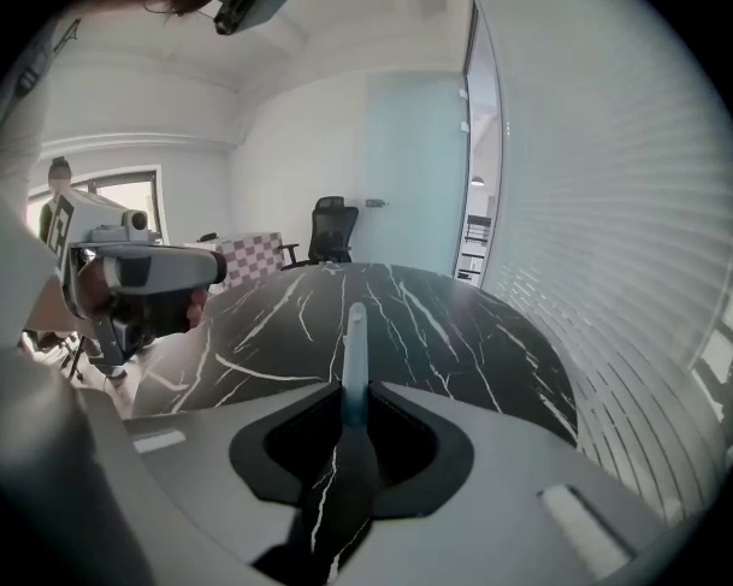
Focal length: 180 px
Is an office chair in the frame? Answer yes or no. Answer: Yes.
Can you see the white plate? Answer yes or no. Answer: No.
